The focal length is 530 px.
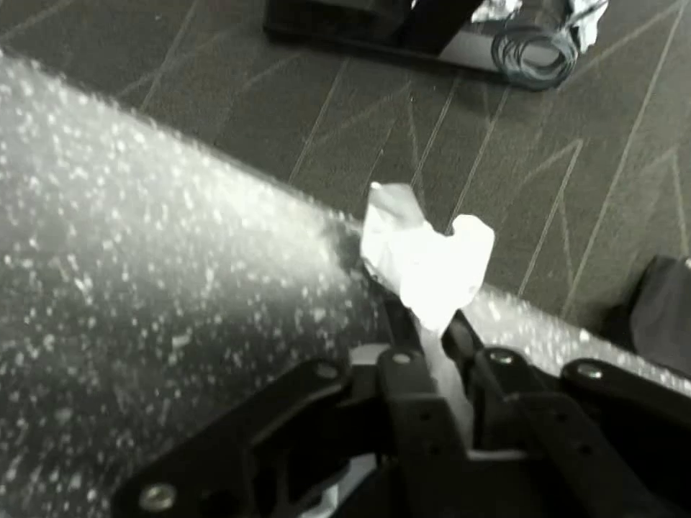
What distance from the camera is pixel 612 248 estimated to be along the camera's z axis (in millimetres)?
1193

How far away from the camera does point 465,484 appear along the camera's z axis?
0.262 ft

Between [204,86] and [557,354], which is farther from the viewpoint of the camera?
[204,86]

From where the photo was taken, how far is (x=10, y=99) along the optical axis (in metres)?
0.155

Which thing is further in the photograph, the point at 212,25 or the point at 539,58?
the point at 212,25

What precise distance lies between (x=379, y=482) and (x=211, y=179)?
11.0 centimetres

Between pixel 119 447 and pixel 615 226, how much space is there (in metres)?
1.243

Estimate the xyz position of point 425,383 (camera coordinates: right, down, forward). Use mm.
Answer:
(17, 27, 116)

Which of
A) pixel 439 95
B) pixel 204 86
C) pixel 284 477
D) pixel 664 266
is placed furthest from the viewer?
pixel 664 266

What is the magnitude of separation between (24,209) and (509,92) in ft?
3.770

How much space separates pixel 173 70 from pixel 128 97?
0.327 feet

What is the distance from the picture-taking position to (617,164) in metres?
1.206

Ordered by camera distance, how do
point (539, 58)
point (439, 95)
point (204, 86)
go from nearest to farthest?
point (539, 58) → point (204, 86) → point (439, 95)

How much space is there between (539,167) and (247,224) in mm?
1109

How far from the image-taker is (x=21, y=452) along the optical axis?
150 millimetres

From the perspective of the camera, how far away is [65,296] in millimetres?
155

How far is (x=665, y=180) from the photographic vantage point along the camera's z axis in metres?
1.230

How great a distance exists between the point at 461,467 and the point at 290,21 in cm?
104.8

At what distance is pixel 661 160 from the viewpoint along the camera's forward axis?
1231mm

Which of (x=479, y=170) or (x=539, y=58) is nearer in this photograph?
(x=539, y=58)

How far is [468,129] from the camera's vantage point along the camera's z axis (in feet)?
3.707

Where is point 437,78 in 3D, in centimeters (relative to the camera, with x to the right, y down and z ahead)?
(19.3, -37.9, 111.9)

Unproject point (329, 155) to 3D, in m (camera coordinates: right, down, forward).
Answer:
(-0.033, -0.208, 1.062)
